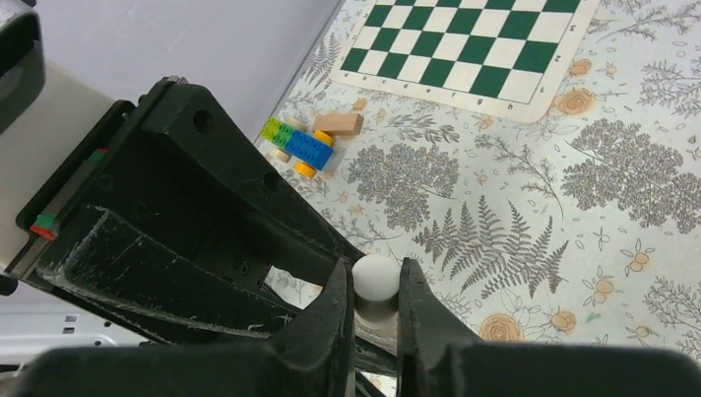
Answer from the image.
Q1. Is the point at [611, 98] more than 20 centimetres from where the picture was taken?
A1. yes

